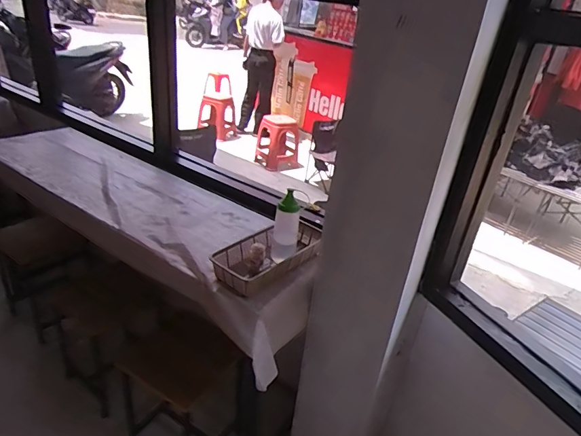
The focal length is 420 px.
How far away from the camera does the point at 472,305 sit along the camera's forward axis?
108.2 centimetres

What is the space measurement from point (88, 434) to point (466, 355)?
136.1 centimetres

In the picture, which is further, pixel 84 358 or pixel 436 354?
pixel 84 358

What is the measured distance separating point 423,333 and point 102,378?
1179 mm

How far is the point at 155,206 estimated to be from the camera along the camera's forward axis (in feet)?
4.475

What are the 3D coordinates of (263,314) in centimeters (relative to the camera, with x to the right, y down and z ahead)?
(-6.7, 23.5, 101.4)

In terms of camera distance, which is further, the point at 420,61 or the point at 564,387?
the point at 564,387

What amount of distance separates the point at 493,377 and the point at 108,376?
1339 mm

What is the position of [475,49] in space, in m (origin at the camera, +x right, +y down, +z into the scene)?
(0.319, -0.291, 0.720)

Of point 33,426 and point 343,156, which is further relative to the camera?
point 33,426

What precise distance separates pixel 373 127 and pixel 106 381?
1351 mm

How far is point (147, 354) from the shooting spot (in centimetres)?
154.0

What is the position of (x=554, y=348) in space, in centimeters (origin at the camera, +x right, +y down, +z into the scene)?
(94.2, 46.6, 148.8)

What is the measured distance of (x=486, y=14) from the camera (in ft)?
2.301

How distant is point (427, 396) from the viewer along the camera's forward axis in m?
1.402

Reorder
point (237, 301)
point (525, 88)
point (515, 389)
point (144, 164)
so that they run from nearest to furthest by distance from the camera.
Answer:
point (525, 88)
point (237, 301)
point (515, 389)
point (144, 164)

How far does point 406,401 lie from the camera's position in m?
1.429

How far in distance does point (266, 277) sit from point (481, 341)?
0.548 metres

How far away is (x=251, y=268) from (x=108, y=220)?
1.711ft

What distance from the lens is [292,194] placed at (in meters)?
1.108

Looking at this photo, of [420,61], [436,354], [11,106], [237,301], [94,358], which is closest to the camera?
[420,61]

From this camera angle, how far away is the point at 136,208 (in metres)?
1.340

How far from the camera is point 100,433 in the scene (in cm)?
150.3
